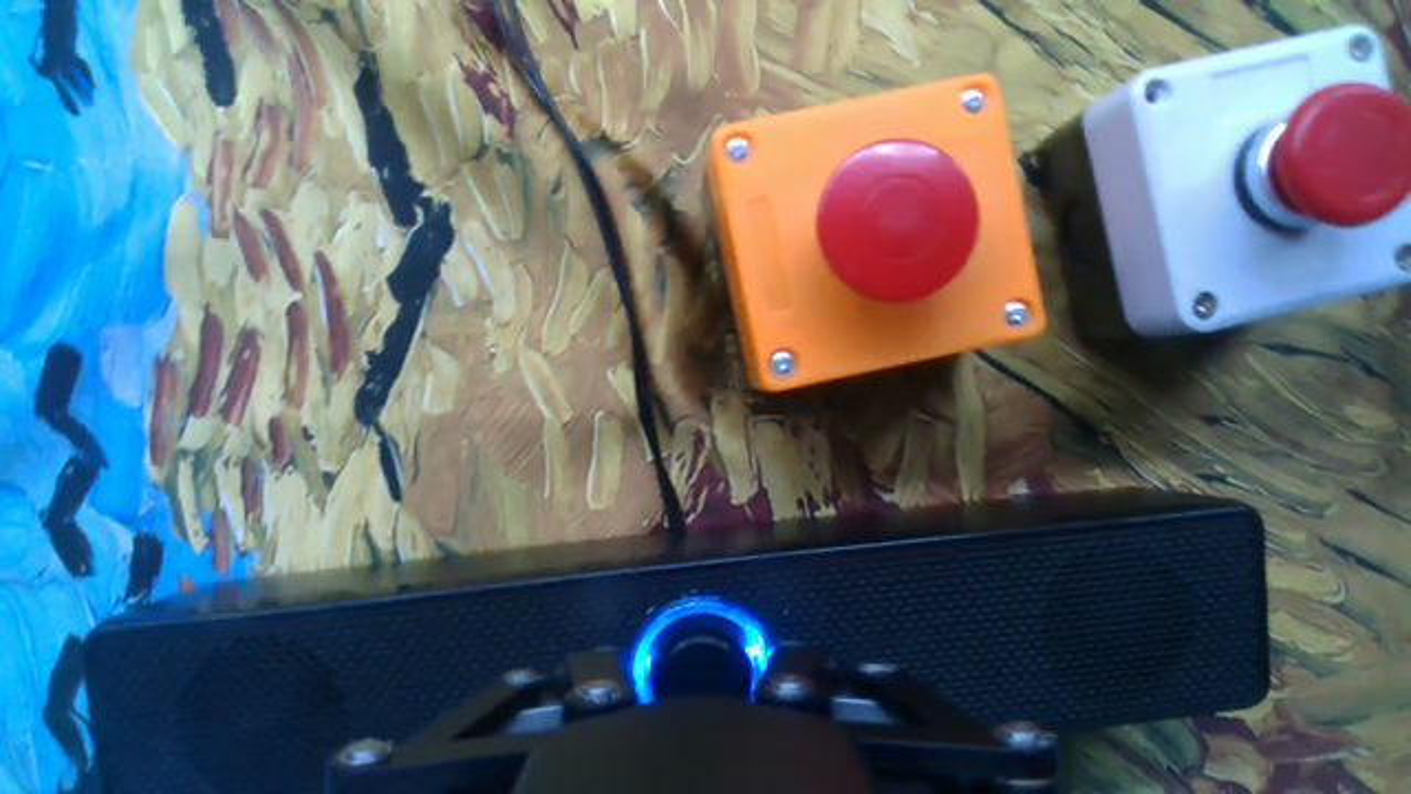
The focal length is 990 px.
In reality, the orange button box seen at (878, 228) is 79 mm wide.
